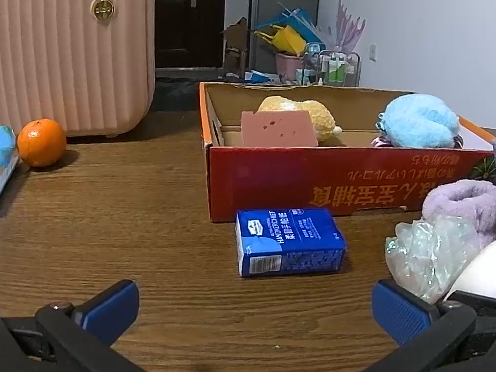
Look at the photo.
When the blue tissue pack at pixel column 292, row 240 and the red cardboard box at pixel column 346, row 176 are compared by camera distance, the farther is the red cardboard box.
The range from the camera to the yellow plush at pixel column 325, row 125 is 45.2 cm.
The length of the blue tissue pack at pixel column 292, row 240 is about 7.6 cm.
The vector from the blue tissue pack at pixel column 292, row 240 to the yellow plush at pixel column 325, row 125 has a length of 24.0 cm.
